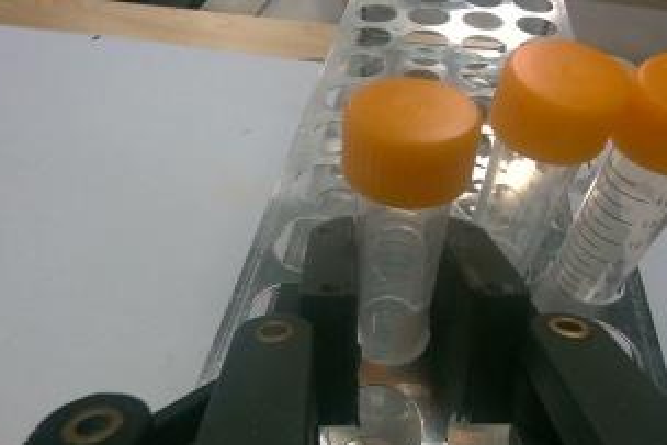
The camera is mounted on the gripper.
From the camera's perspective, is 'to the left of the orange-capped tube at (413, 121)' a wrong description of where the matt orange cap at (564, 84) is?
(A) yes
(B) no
A
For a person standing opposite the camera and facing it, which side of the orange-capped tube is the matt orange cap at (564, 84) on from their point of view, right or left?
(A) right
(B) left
B
